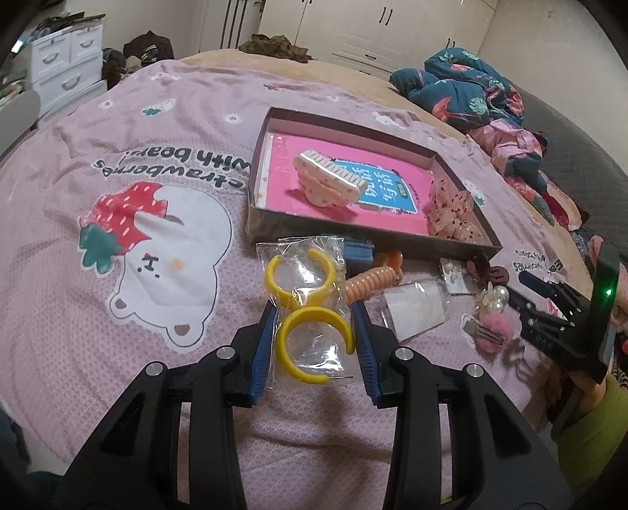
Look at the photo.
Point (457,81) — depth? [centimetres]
86.4
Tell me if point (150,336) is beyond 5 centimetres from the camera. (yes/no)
yes
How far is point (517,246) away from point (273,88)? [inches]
23.7
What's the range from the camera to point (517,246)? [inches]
12.9
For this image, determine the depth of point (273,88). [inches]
17.9
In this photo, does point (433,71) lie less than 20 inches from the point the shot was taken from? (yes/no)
no
